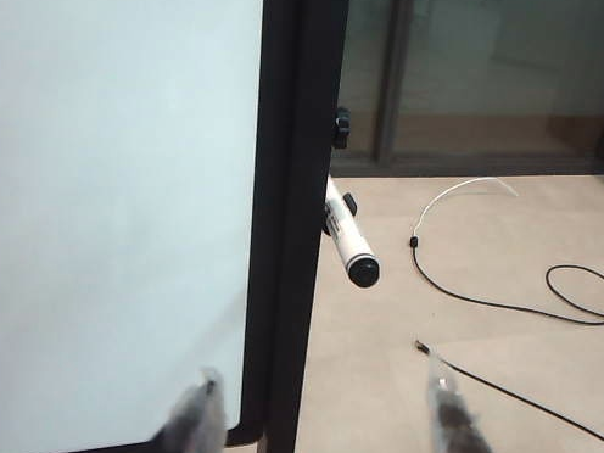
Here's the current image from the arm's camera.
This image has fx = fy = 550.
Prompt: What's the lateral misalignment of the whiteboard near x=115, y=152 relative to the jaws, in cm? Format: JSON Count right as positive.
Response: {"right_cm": -11.8}

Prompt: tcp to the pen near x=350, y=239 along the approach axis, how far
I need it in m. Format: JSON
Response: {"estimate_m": 0.152}

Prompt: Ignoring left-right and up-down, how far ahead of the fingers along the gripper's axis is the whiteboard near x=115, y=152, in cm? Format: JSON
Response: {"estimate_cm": 16.3}

